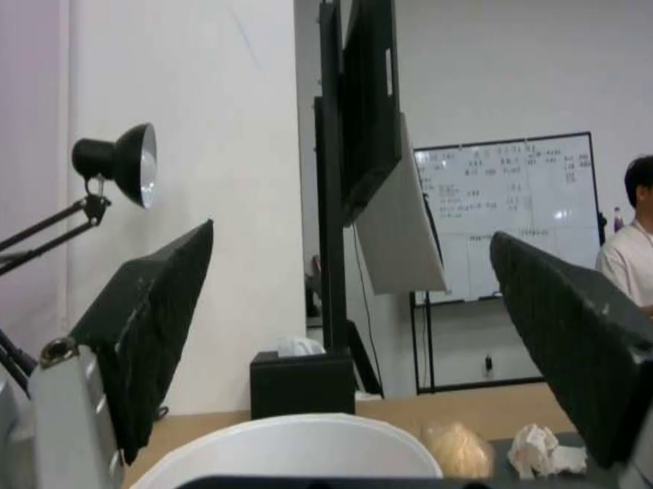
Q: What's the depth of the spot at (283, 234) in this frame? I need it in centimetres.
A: 83.5 centimetres.
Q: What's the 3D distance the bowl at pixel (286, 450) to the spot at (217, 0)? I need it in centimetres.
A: 80.3 centimetres.
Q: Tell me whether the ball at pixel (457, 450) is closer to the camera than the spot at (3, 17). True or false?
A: True.
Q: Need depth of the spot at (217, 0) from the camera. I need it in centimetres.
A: 86.0 centimetres.
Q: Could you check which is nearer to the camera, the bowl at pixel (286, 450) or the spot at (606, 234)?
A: The bowl at pixel (286, 450).
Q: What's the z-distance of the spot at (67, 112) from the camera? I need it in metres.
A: 0.811 metres.
